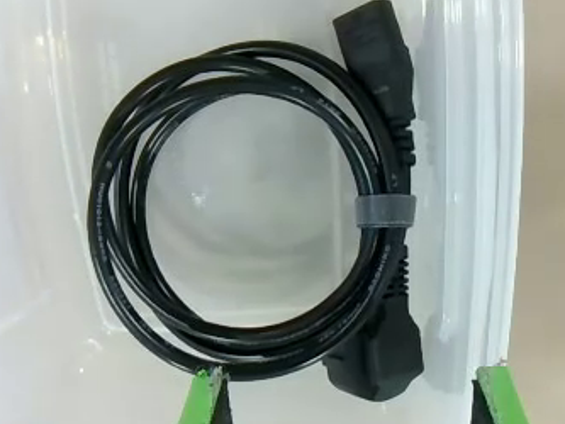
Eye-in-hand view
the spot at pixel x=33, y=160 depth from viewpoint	26.2 cm
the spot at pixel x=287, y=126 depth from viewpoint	25.8 cm
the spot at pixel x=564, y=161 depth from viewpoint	25.9 cm
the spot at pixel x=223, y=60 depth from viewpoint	22.7 cm
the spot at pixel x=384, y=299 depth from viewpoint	22.3 cm
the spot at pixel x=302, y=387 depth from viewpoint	27.4 cm
